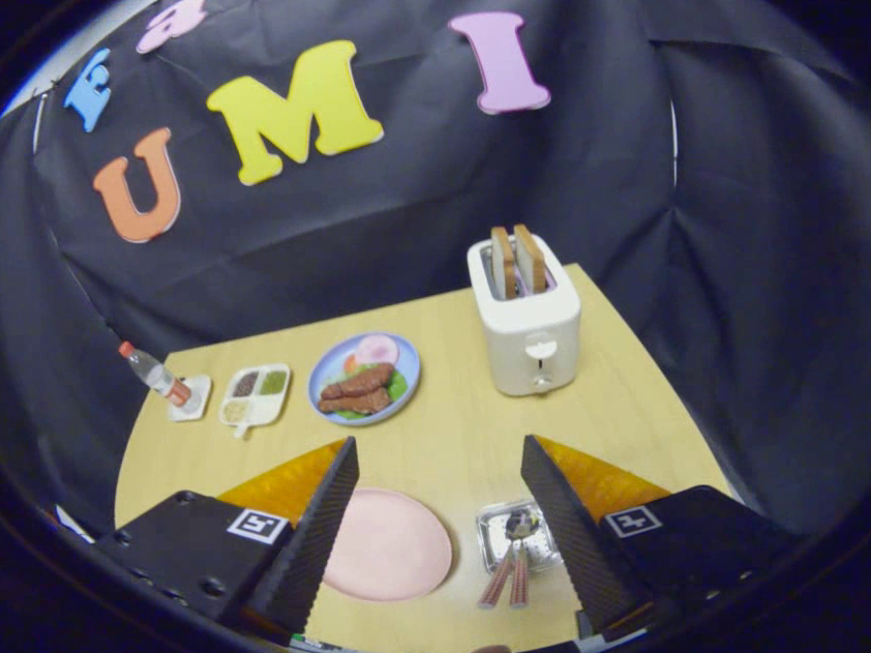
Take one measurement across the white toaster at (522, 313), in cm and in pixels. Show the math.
Actual size ≈ 11.7 cm
Edge pixels: (482, 323), (579, 301)
Apparent size = √((579 - 482)² + (323 - 301)²) = 99 px
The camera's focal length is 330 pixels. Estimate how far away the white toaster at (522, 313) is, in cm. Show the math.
Depth = focal length · actual size / apparent size = 330 · 11.7 / 99 = 39.0 cm
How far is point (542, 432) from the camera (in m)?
0.405
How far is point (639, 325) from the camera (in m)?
0.954
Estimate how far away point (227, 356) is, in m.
0.664
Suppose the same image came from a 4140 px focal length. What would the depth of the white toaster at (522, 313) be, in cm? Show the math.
Depth = focal length · actual size / apparent size = 4140 · 11.7 / 99 = 489.3 cm
